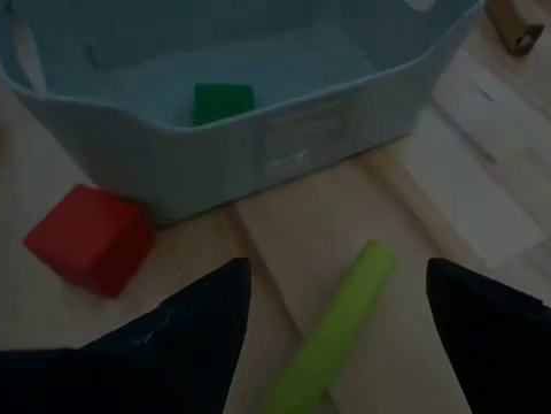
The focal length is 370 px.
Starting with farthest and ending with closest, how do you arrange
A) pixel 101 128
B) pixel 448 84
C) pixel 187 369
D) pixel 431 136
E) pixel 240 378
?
1. pixel 448 84
2. pixel 431 136
3. pixel 240 378
4. pixel 101 128
5. pixel 187 369

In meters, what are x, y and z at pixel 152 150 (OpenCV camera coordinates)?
(-0.043, -0.020, 0.134)

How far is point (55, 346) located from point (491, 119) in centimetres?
25.9

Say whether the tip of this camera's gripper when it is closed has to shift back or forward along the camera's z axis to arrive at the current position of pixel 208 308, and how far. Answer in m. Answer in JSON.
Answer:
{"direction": "back", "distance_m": 0.033}

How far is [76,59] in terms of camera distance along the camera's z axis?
21.3 cm

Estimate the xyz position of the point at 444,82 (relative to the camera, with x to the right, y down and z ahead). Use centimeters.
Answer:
(11.6, -8.5, 24.5)

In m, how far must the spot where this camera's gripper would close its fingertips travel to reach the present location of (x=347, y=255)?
0.064

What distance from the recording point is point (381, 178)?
0.645 feet

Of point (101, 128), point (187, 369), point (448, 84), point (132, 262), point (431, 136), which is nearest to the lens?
point (187, 369)

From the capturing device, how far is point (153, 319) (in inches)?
2.79

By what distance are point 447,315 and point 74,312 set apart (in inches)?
5.58

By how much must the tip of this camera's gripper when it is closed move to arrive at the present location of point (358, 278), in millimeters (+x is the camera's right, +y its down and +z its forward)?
(12, 8, 32)

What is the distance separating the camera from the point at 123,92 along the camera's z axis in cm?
22.9

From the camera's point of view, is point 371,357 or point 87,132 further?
point 371,357

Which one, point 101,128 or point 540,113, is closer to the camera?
point 101,128

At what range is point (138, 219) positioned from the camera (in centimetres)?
15.5

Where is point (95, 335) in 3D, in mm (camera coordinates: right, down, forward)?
(-70, 50, 151)

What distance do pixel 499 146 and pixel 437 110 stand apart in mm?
43

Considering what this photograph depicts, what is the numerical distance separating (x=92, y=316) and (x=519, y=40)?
320 mm

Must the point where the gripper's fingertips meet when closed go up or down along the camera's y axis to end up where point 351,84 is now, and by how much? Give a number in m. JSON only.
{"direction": "up", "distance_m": 0.069}

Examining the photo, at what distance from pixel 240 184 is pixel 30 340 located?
10.3 centimetres

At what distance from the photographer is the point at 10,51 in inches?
4.95

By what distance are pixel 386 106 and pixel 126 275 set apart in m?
0.140

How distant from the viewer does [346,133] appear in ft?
0.590

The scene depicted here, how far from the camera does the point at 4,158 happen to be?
8.01 inches

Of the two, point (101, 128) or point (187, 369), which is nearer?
point (187, 369)

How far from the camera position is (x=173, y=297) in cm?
8.2
